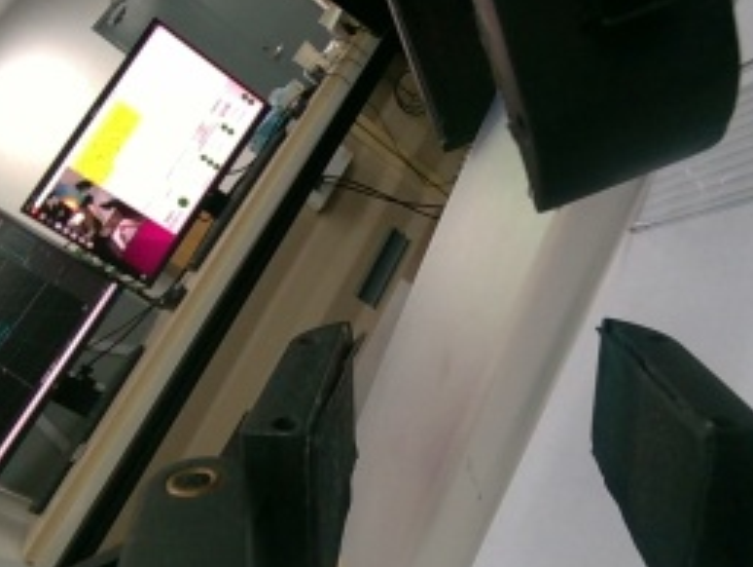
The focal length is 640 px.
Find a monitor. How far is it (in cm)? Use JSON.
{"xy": [164, 130], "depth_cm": 169.1}
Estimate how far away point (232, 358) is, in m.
1.418
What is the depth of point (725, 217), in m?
0.325
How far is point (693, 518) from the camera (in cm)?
7.2
